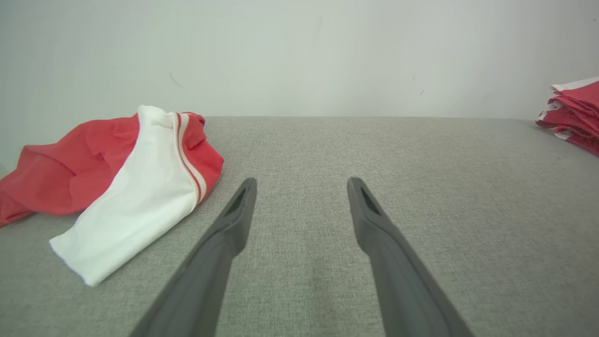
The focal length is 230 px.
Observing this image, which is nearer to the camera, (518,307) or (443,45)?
(518,307)

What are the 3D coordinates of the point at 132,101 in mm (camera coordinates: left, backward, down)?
(372, -497, -131)

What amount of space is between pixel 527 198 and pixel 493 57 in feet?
1.503

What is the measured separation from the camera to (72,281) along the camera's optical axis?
14.0cm

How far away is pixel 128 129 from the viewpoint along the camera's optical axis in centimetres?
24.3

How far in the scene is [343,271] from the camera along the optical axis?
5.75 inches

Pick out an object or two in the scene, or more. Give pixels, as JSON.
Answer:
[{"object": "folded garment", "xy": [575, 112]}]

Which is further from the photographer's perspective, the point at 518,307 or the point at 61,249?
the point at 61,249

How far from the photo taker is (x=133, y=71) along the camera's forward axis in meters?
0.465

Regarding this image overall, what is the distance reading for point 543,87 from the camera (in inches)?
21.28

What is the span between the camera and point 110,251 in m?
0.147

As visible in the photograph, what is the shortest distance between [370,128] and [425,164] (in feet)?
0.341

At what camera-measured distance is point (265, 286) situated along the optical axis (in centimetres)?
13.8

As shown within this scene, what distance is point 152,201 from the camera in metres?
0.163

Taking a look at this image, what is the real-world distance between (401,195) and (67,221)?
0.287m

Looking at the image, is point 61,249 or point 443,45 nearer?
point 61,249

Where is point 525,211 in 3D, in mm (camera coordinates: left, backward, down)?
(-193, -188, 44)

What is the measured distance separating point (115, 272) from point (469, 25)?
671mm
